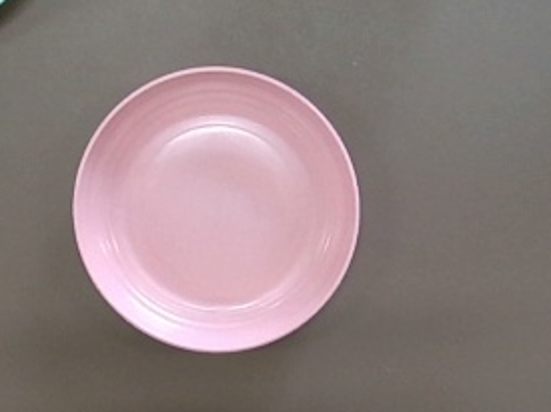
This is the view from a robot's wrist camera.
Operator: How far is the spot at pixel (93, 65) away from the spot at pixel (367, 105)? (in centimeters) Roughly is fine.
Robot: 20cm.
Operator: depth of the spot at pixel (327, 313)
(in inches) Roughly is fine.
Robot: 22in.
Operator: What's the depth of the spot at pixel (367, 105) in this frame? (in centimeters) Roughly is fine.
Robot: 56cm.
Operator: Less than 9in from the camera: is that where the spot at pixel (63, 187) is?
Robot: No.
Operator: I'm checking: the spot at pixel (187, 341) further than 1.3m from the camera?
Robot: No.
